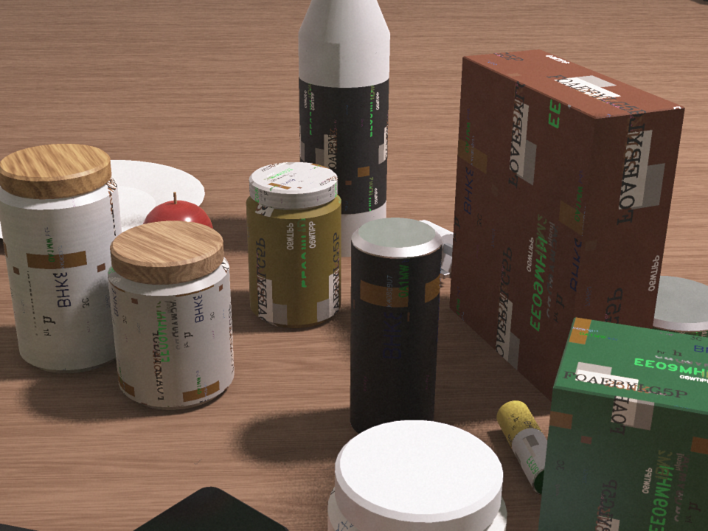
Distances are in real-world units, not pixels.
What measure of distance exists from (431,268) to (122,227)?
0.43 meters

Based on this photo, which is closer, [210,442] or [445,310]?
[210,442]

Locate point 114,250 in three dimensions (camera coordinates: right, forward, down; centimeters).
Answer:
(-14.9, 63.6, -0.9)

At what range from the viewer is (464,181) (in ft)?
2.43

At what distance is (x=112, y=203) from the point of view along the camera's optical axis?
67.8 centimetres

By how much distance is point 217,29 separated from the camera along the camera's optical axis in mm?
1737

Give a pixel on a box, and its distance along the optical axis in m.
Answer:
(557, 203), 0.632 m

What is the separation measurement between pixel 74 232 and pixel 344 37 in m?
0.28

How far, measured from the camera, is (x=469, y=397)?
681 millimetres

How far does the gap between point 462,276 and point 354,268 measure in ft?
0.64

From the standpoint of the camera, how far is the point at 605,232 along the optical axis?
0.62 metres

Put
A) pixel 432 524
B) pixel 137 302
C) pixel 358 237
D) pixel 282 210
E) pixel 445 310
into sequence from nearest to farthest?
pixel 432 524 → pixel 358 237 → pixel 137 302 → pixel 282 210 → pixel 445 310

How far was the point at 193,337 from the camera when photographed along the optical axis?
0.64m

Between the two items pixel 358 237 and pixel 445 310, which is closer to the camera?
pixel 358 237

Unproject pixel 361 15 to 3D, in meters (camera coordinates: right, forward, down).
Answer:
(0.006, 0.812, -0.199)

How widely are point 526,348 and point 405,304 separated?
14.6 centimetres

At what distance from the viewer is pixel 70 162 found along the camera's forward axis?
26.39 inches

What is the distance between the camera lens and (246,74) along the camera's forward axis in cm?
146.4
